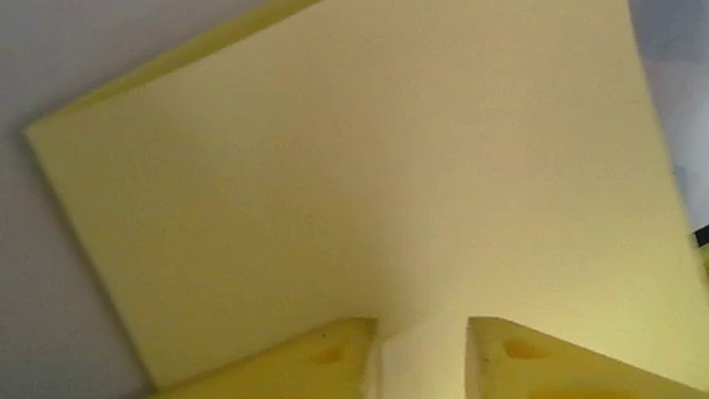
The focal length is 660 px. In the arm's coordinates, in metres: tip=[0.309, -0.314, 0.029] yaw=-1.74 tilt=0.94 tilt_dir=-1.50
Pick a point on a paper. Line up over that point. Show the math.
Paper: pixel (429, 150)
Going straight down, the gripper lands at: (388, 334)
Error right in the image: about 0.011 m
Error up in the image: about 0.026 m
Image right, in the arm's axes = (cos(yaw), sin(yaw)) = (cos(-1.74), sin(-1.74)) = (-0.168, -0.986)
Image up, in the arm's axes = (-sin(yaw), cos(yaw)) = (0.986, -0.168)
Move = error right * image right + error up * image up = 0.011 * (-0.168, -0.986) + 0.026 * (0.986, -0.168) = (0.024, -0.015) m
New position = tip + move = (0.309, -0.314) + (0.024, -0.015) = (0.333, -0.329) m
Distance to move = sqrt(0.024^2 + (-0.015)^2) = 0.028 m
Lined up to begin with (within 0.02 m)? 0.028 >= 0.02, so no
